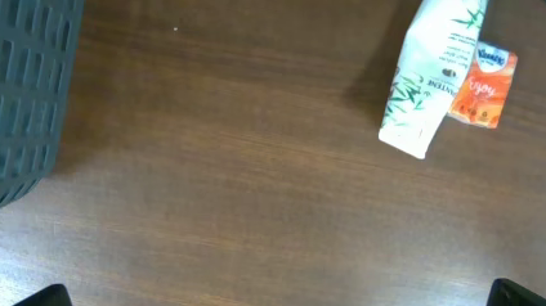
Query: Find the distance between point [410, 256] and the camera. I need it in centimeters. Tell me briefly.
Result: By my estimate, point [410, 256] is 42.6 cm from the camera.
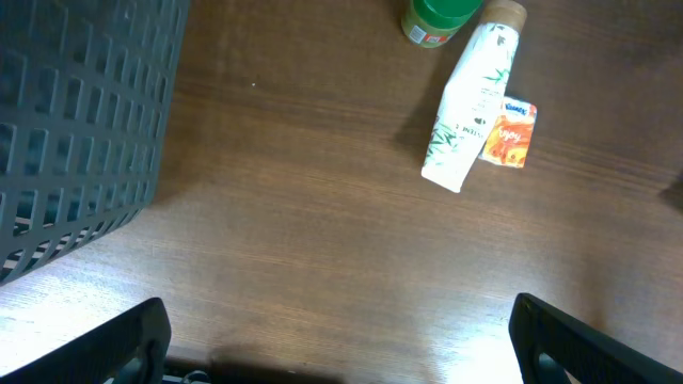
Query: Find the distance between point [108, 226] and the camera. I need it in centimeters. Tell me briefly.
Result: By my estimate, point [108, 226] is 32.0 cm from the camera.
